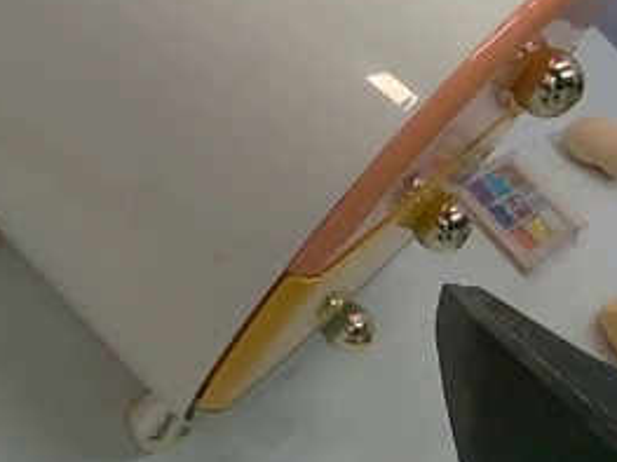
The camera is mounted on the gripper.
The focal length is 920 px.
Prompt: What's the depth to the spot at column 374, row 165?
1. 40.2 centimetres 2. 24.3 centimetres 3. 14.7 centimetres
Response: 2

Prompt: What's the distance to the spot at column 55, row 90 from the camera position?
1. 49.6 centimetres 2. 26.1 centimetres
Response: 2

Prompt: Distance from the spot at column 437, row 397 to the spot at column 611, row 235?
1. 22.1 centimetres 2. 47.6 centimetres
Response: 1

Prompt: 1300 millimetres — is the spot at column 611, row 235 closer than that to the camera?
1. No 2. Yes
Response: 2

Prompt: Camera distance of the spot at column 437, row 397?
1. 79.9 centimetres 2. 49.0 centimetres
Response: 2

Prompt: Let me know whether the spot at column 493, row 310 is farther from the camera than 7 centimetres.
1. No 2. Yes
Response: 2

